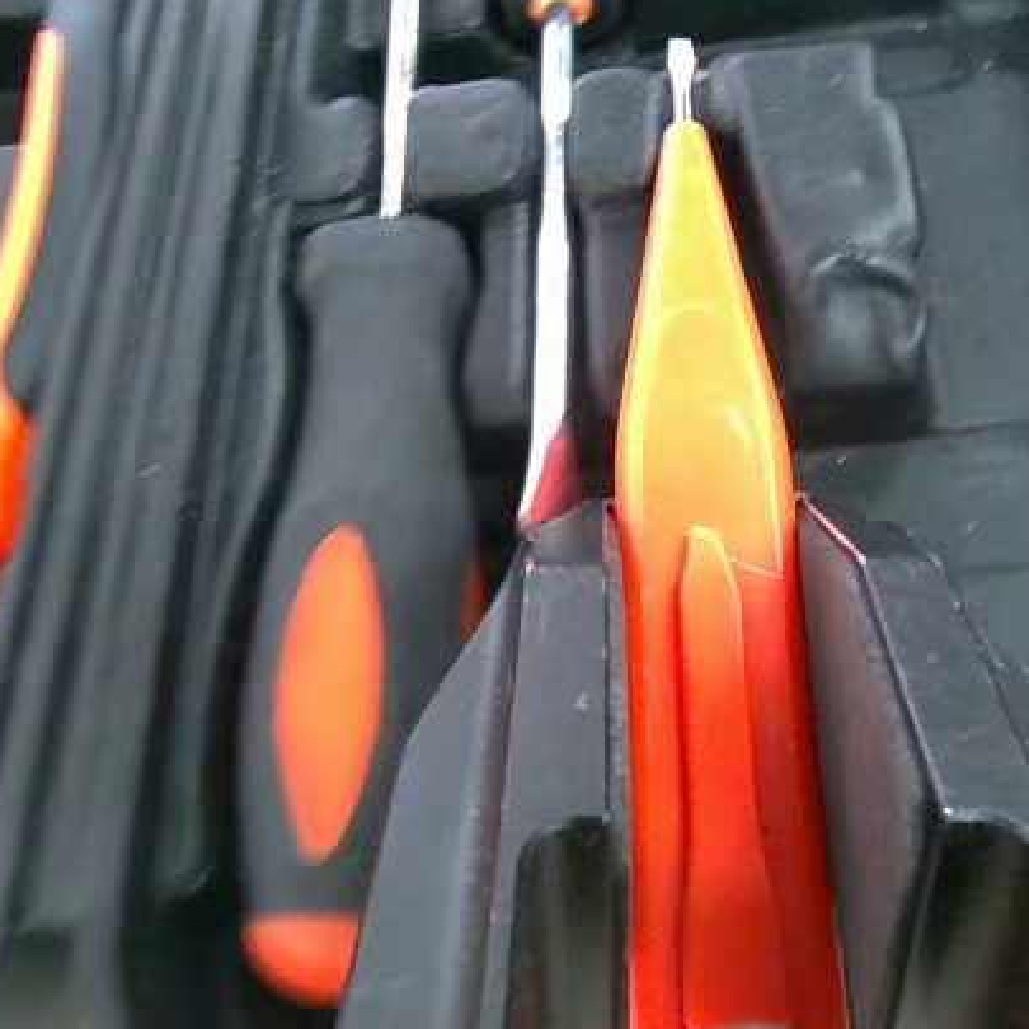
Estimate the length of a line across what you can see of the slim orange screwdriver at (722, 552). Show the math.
Real size ≈ 1.5 cm
Edge pixels: (622, 557), (797, 549)
Apparent size = √((797 - 622)² + (557 - 549)²) = 175 px
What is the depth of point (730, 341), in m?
0.10
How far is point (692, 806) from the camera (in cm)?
7.8
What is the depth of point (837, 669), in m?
0.08
